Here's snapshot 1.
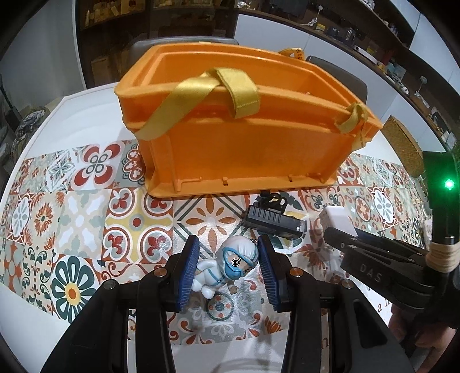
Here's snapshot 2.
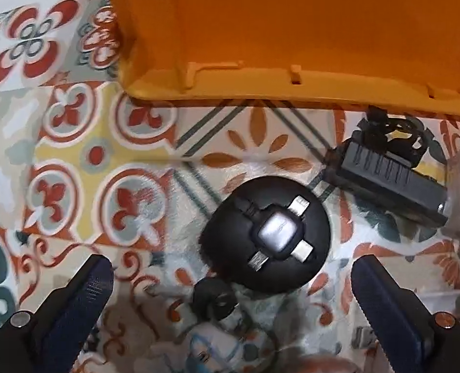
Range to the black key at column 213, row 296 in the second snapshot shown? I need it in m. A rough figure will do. The black key at column 213, row 296 in the second snapshot shown sits about 0.14 m away.
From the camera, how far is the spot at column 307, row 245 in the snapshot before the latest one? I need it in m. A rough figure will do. Looks like 0.21 m.
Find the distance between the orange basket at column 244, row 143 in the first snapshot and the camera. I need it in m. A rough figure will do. 0.17 m, roughly.
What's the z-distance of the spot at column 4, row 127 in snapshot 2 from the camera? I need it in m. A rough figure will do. It's about 0.17 m away.
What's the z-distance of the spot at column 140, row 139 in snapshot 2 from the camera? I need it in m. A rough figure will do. The camera is 0.16 m from the spot at column 140, row 139 in snapshot 2.
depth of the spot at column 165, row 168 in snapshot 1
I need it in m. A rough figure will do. About 0.18 m.
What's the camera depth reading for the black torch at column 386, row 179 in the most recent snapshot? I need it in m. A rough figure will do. Estimated at 0.13 m.
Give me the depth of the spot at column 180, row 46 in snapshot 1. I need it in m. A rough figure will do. I'd say 0.19 m.
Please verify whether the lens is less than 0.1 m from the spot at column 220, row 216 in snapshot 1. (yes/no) No.
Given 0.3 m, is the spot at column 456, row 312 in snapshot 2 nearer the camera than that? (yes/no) Yes.
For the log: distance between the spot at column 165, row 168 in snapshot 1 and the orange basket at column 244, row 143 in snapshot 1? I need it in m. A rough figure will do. 0.09 m or so.
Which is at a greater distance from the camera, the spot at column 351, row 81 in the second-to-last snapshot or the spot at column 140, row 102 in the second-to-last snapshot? The spot at column 351, row 81 in the second-to-last snapshot is more distant.
